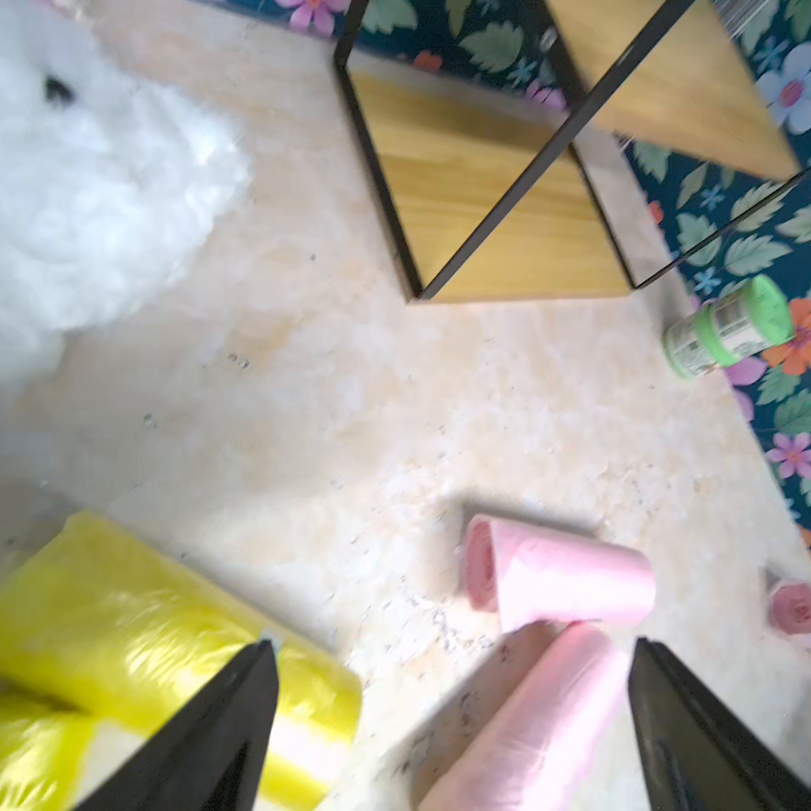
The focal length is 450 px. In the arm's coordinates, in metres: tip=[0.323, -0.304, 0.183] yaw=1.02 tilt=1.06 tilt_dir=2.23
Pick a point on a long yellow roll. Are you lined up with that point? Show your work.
Long yellow roll: at (103, 626)
Going straight down, the gripper lands at: (305, 665)
Gap right in the image ≈ -0.072 m
Gap up in the image ≈ 0.012 m
Image right, in the arm's axes = (cos(yaw), sin(yaw)) = (cos(1.02), sin(1.02)) = (0.523, 0.852)
Image up, in the arm's axes = (-sin(yaw), cos(yaw)) = (-0.852, 0.523)
Move = gap right · image right + gap up · image up = -0.072 · (0.523, 0.852) + 0.012 · (-0.852, 0.523) = (-0.048, -0.055) m
New position = tip + move = (0.323, -0.304) + (-0.048, -0.055) = (0.275, -0.359) m
Distance to move = √((-0.048)² + (-0.055)²) = 0.073 m
Lined up (within 0.02 m)? 0.073 ≥ 0.02, so no
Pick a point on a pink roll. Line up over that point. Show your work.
Pink roll: at (540, 572)
Going straight down, the gripper lands at: (305, 665)
Gap right in the image ≈ 0.128 m
Gap up in the image ≈ 0.044 m
Image right, in the arm's axes = (cos(yaw), sin(yaw)) = (cos(1.02), sin(1.02)) = (0.523, 0.852)
Image up, in the arm's axes = (-sin(yaw), cos(yaw)) = (-0.852, 0.523)
Move = gap right · image right + gap up · image up = 0.128 · (0.523, 0.852) + 0.044 · (-0.852, 0.523) = (0.029, 0.132) m
New position = tip + move = (0.323, -0.304) + (0.029, 0.132) = (0.352, -0.172) m
Distance to move = √(0.029² + 0.132²) = 0.135 m
Lined up to begin with (within 0.02 m)? 0.135 ≥ 0.02, so no
